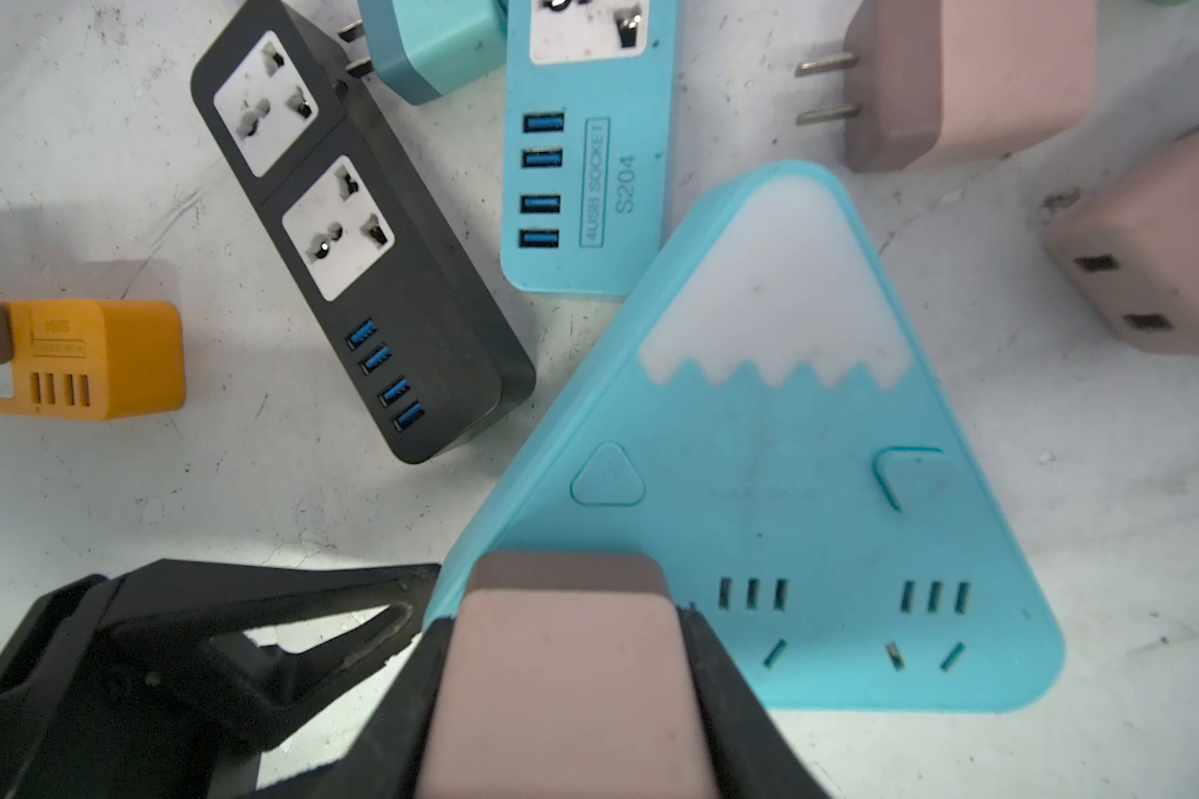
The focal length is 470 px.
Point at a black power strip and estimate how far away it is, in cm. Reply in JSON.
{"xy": [438, 365], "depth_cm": 15.3}
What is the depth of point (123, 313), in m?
0.200
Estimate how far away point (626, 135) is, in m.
0.131
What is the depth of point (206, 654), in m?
0.123
